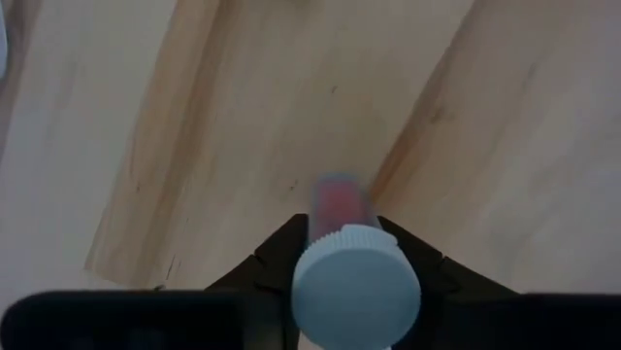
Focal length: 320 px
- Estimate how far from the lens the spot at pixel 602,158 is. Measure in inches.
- Approximately 4.9 inches.
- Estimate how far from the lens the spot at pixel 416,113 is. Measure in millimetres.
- About 120 millimetres from the camera.
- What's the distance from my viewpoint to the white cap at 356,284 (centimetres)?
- 6.2 centimetres from the camera.
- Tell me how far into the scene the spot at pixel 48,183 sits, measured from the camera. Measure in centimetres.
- 12.6 centimetres or so.
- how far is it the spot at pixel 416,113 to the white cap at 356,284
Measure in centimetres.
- I get 8.0 centimetres.
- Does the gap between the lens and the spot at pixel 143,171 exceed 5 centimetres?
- Yes.
